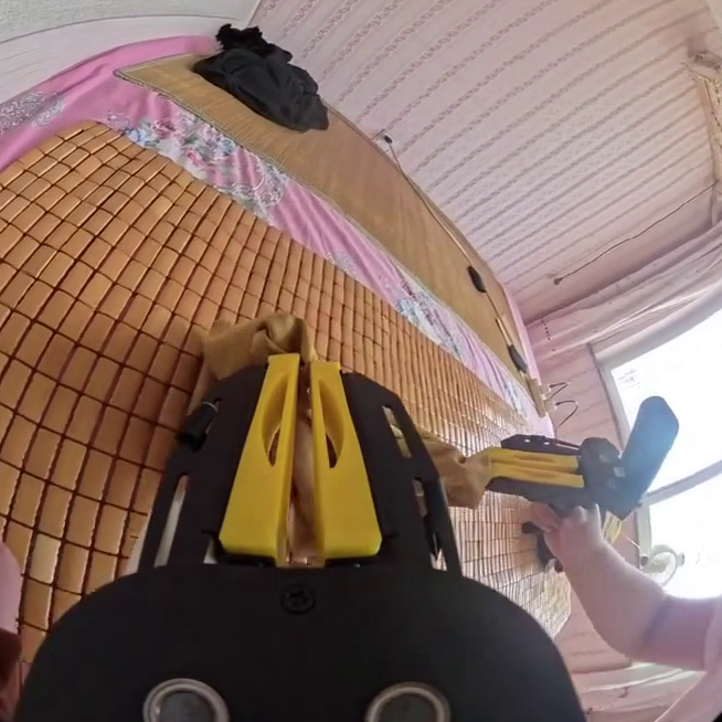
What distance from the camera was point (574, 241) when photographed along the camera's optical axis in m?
1.733

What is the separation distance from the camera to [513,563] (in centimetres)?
80.2

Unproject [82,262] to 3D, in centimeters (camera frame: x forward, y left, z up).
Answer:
(25.0, 31.3, 11.4)

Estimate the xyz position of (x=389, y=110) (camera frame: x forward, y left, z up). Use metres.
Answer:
(1.253, -0.186, 1.227)

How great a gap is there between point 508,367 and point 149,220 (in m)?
1.484

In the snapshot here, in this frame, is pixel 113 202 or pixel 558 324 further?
pixel 558 324

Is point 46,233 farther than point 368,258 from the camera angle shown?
No

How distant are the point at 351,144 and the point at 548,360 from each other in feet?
6.835

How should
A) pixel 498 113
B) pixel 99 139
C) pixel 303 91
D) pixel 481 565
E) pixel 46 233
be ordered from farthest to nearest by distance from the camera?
pixel 498 113 > pixel 303 91 > pixel 481 565 > pixel 99 139 > pixel 46 233

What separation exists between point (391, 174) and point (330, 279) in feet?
3.274

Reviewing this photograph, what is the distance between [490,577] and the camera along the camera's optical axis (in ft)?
2.214

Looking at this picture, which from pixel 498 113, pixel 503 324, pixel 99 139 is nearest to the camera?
pixel 99 139

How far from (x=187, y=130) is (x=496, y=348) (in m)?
1.381

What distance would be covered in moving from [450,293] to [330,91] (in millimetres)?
1144

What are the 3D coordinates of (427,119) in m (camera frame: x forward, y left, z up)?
(1.272, -0.379, 1.187)

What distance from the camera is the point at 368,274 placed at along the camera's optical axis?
0.721 metres

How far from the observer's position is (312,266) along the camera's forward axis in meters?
0.571

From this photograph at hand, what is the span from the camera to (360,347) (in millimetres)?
580

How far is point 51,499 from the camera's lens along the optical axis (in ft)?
0.539

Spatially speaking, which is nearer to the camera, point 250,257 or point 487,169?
point 250,257

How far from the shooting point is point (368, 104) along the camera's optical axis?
1.229 meters

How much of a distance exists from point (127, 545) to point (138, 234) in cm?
36.9

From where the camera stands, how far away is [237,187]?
510mm
